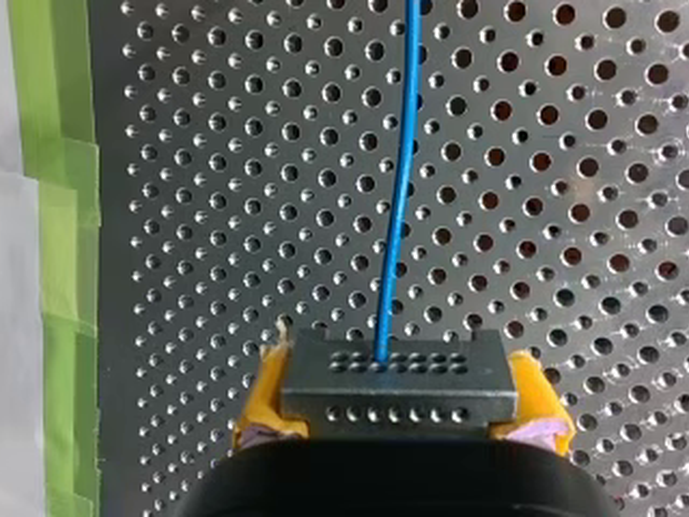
How far is the surface at <121, 227> from the surface at <347, 115>? Answer: 14.8cm
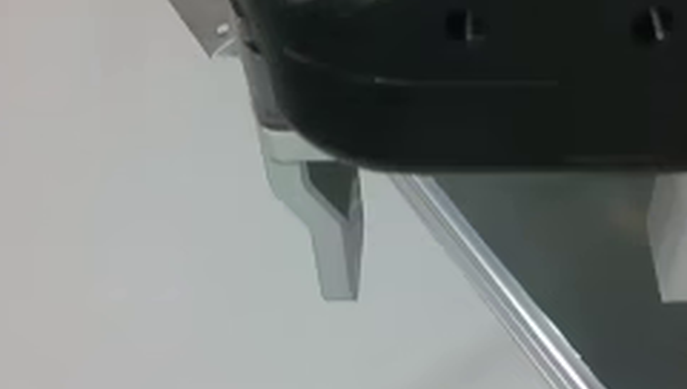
How far is the surface at <32, 358> from the surface at <304, 353>? Answer: 10.2cm
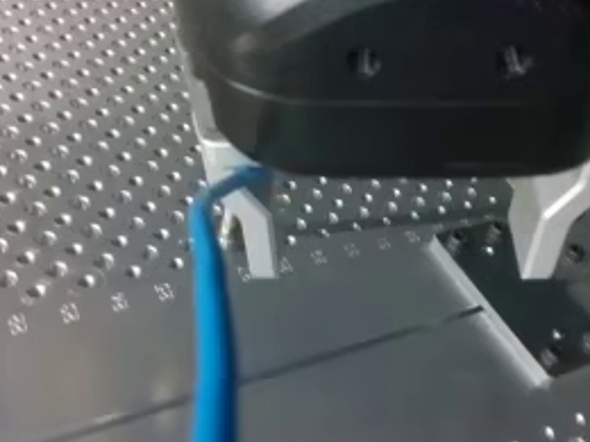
How far is the surface at <391, 62> from the surface at <171, 82>? Answer: 37.5cm
